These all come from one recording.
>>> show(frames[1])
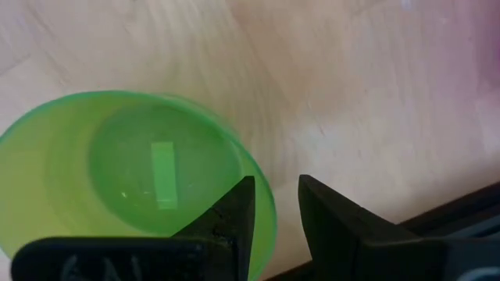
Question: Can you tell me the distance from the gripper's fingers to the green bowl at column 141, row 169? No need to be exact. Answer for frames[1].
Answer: Around 0.08 meters, I'd say.

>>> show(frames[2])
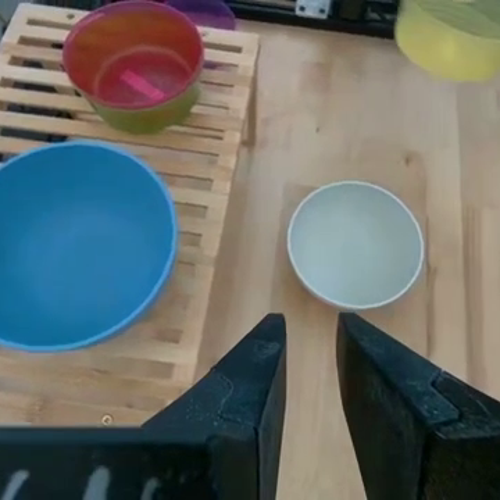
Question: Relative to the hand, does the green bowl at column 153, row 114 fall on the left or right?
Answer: The green bowl at column 153, row 114? left.

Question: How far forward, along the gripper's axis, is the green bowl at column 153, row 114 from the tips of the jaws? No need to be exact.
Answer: Approx. 0.30 meters.

